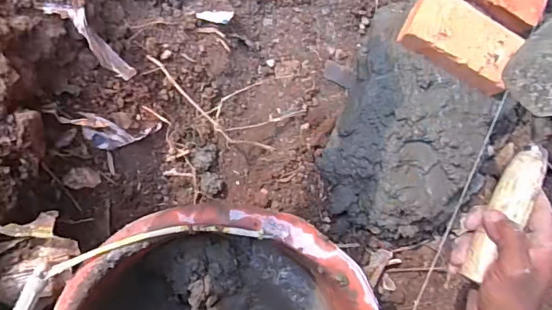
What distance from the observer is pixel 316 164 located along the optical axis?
24.00 inches

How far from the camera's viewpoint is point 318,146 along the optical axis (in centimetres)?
60.3

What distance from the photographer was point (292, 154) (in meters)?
0.609

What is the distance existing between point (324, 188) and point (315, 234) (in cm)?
21.2

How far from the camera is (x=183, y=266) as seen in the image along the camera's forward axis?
1.504 feet

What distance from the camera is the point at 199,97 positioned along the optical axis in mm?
561

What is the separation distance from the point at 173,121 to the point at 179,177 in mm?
72

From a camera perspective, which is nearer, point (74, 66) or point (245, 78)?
point (74, 66)

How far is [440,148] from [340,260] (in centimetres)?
24.9

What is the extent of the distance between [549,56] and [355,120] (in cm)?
22.8

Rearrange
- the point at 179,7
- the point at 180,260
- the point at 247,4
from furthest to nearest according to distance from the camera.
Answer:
the point at 247,4 → the point at 179,7 → the point at 180,260

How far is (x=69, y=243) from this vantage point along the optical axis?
40.4 cm

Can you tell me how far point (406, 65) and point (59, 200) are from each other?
447 millimetres

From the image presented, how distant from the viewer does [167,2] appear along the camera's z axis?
1.702 feet

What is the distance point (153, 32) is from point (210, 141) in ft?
0.481

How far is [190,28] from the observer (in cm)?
53.6

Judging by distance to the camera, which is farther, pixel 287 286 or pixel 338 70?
pixel 338 70

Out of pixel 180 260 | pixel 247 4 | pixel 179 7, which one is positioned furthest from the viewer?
pixel 247 4

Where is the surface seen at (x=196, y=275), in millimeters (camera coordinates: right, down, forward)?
(-81, 123, 466)

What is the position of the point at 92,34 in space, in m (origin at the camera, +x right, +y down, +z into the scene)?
(-0.177, -0.116, 0.436)

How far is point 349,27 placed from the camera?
64.0cm

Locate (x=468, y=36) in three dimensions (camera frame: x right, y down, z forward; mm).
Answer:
(245, -150, 579)
